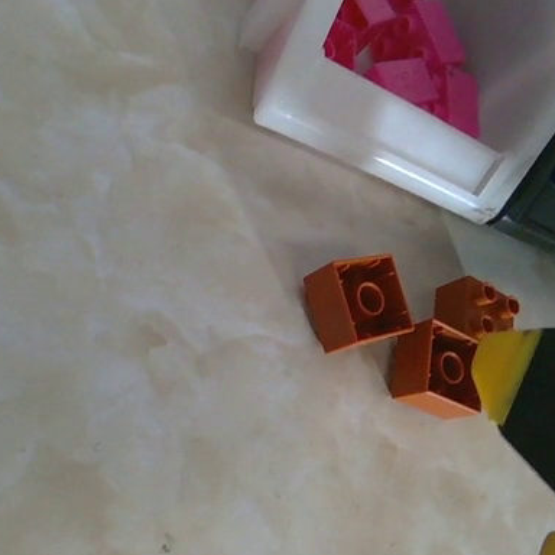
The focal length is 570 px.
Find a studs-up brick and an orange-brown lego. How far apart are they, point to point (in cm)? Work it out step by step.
Studs-up brick: pixel (470, 305), depth ≈ 24.9 cm
Orange-brown lego: pixel (354, 298), depth ≈ 21.2 cm
Difference in the image plane ≈ 5.8 cm
Depth difference = 24.9 − 21.2 = 3.7 cm
Straight-line distance = √(difference in the image plane² + depth difference²) = √(5.8² + 3.7²) = 6.9 cm
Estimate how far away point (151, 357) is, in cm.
18.9
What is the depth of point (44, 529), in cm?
16.1
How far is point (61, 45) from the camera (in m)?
0.199
